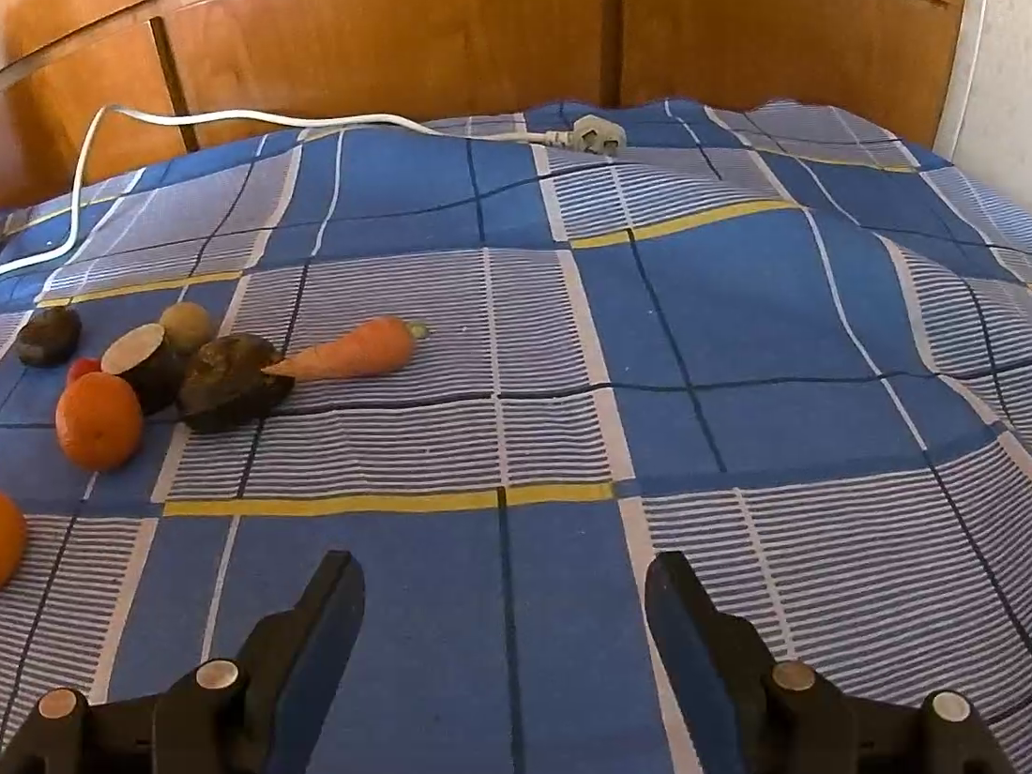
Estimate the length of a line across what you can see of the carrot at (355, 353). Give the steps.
Physical size ≈ 6.0 cm
Endpoints: (290, 376), (426, 330)
Apparent size = √((426 − 290)² + (376 − 330)²) = 144 px
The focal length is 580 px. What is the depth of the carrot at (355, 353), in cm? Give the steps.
Distance from the camera = focal length × physical size / apparent size = 580 × 6.0 / 144 = 24.2 cm
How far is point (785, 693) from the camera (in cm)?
6.6
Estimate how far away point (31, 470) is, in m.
0.202
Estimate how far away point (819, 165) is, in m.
0.377
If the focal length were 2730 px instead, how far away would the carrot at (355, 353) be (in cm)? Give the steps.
Distance from the camera = focal length × physical size / apparent size = 2730 × 6.0 / 144 = 113.8 cm
